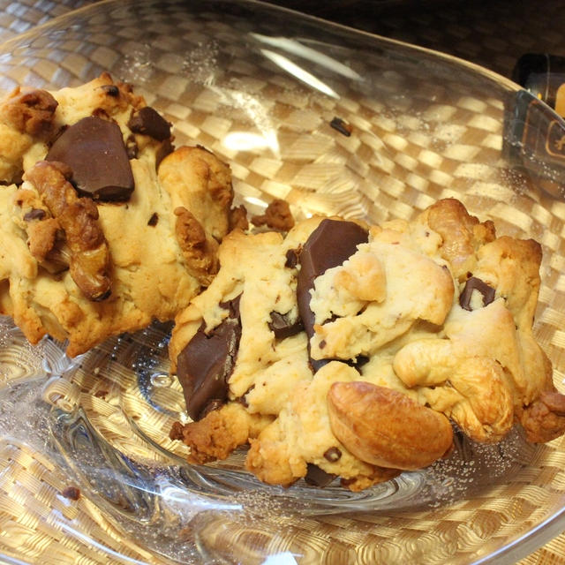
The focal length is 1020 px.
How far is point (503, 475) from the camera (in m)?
0.18
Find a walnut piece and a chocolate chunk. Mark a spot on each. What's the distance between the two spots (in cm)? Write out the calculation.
Walnut piece: at (75, 228), depth ≈ 17.4 cm
Chocolate chunk: at (321, 259), depth ≈ 17.7 cm
Difference across the image ≈ 4.2 cm
Depth difference = 17.7 − 17.4 = 0.3 cm
Straight-line distance = √(difference across the image² + depth difference²) = √(4.2² + 0.3²) = 4.2 cm
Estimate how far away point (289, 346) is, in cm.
17.8
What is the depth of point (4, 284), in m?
0.18
